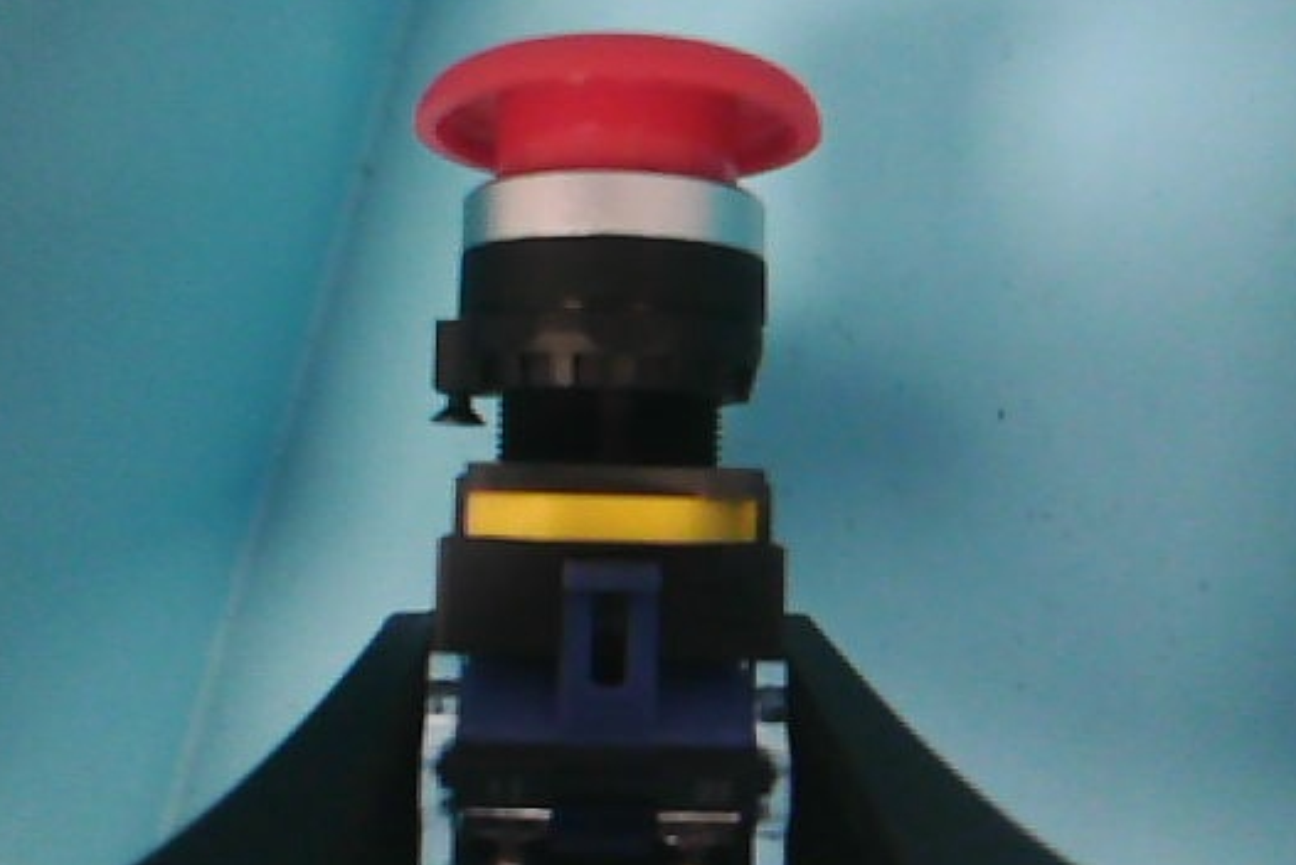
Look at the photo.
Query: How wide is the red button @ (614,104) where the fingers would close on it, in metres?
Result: approximately 0.012 metres
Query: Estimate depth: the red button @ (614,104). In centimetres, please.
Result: approximately 11.0 centimetres
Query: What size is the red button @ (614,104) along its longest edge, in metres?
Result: approximately 0.037 metres
